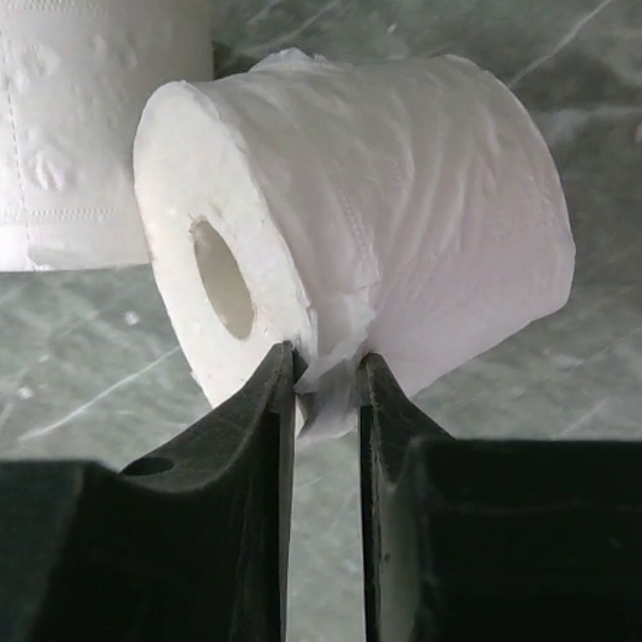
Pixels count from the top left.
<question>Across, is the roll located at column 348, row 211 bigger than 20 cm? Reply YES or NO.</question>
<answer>NO</answer>
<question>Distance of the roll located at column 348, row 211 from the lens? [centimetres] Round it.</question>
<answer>about 13 cm</answer>
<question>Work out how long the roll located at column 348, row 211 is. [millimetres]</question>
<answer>about 141 mm</answer>
